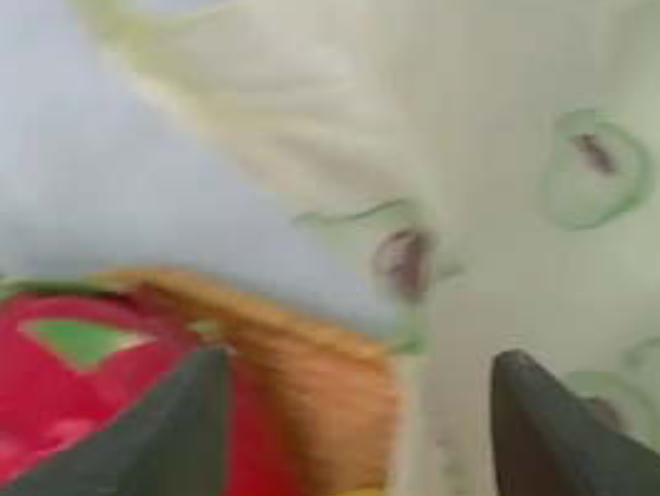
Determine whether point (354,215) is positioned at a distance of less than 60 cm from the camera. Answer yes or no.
Yes
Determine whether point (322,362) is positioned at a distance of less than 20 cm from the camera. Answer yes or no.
No
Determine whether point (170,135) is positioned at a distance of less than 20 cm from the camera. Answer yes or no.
No
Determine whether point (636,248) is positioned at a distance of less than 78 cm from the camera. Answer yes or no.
Yes
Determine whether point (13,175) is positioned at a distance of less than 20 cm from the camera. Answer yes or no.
No
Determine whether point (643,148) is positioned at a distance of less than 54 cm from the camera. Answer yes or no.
Yes
